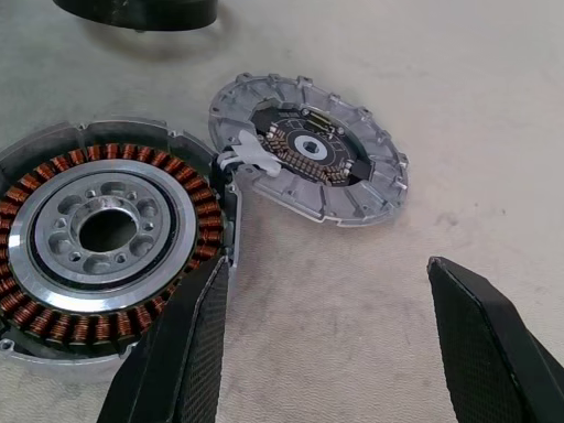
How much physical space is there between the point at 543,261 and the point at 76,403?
189 millimetres

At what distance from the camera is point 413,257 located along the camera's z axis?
0.179 meters

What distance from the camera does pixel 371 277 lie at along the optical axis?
0.170 m

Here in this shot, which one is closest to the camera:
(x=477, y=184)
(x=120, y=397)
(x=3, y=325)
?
(x=120, y=397)

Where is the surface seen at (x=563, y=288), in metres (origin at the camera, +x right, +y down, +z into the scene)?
(0.120, 0.033, 0.184)

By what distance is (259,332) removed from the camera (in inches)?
5.91

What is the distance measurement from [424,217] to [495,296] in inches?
4.46

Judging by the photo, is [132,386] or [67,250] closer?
[132,386]

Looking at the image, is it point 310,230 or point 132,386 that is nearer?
point 132,386

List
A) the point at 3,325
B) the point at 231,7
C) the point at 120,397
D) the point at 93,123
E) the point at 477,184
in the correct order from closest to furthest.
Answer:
1. the point at 120,397
2. the point at 3,325
3. the point at 93,123
4. the point at 477,184
5. the point at 231,7

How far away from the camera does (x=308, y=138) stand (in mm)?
191

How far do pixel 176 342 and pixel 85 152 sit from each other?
113mm

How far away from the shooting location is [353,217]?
0.160 metres

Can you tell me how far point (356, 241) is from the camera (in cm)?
17.9

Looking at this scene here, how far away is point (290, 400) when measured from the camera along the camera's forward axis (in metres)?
0.138

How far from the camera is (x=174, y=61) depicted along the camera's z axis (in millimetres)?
226

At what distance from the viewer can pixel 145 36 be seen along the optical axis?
0.771 feet

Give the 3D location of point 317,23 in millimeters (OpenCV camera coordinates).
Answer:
(23, -118, 272)

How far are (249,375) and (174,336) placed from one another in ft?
0.247

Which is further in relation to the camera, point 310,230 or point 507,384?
point 310,230

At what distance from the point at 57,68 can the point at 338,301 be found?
0.172m

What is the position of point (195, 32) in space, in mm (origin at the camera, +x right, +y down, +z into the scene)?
(-49, -101, 244)

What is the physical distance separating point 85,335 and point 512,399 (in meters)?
0.104
